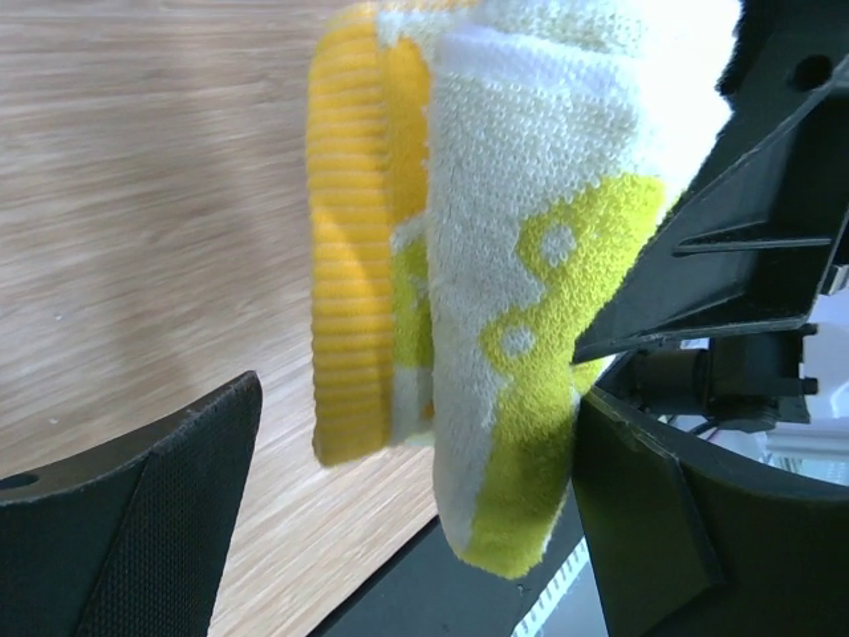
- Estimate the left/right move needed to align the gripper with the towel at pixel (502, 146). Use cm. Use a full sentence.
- The horizontal offset in the image from the tool tip to the towel at pixel (502, 146) is 1.7 cm to the right.
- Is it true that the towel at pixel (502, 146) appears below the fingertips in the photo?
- No.
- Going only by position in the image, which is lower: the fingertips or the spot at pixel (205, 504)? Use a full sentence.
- The spot at pixel (205, 504) is lower in the image.
